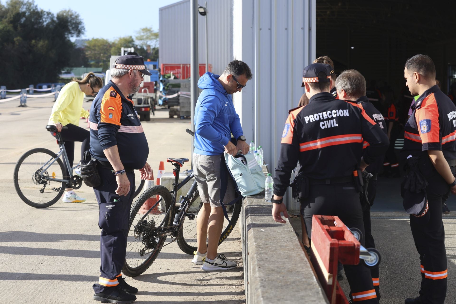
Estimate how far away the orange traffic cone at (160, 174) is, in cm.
693.0
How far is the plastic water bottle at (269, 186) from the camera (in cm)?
449.0
